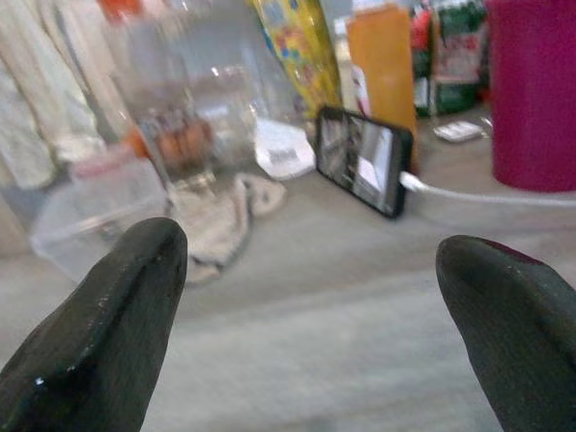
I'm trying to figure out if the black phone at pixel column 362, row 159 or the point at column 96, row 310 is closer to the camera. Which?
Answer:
the point at column 96, row 310
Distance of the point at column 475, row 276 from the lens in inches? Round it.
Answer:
3 in
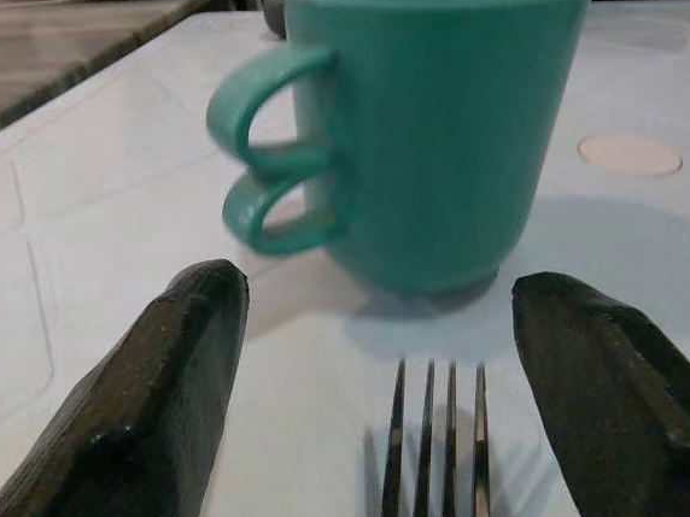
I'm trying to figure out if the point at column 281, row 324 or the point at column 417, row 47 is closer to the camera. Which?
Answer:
the point at column 417, row 47
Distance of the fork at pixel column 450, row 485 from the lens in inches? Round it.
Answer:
5 in
